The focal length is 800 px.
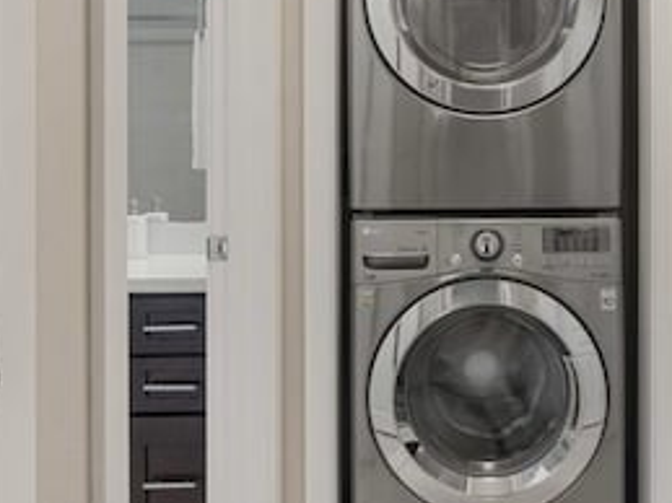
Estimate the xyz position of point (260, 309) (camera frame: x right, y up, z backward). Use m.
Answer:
(-0.16, -0.13, -1.89)

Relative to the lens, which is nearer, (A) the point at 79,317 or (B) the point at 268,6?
(A) the point at 79,317

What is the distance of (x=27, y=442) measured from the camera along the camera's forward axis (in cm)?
92

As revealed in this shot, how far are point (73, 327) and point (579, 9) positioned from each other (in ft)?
4.70

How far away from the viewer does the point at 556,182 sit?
195 cm

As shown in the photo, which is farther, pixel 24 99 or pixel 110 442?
pixel 110 442

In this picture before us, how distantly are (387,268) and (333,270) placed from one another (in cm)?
14

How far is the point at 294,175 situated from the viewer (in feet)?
6.44

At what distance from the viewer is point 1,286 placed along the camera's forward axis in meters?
0.87

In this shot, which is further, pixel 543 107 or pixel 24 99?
pixel 543 107

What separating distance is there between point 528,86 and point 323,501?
113 centimetres

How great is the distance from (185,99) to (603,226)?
4.72ft

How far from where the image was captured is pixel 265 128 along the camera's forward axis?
1.87m

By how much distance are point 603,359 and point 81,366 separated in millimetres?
1329

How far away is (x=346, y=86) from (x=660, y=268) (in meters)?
0.90

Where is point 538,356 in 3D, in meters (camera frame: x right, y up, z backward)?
(0.53, -0.27, -2.05)

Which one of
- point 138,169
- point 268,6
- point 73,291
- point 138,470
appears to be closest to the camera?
point 73,291

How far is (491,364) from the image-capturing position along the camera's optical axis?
208 centimetres

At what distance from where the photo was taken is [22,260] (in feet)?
2.93

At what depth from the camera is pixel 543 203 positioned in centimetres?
195

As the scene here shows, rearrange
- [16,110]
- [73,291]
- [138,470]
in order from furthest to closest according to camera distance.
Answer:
[138,470]
[73,291]
[16,110]

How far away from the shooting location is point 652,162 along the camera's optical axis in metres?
1.81

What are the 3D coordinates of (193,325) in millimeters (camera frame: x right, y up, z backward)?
(-362, -189, -2277)
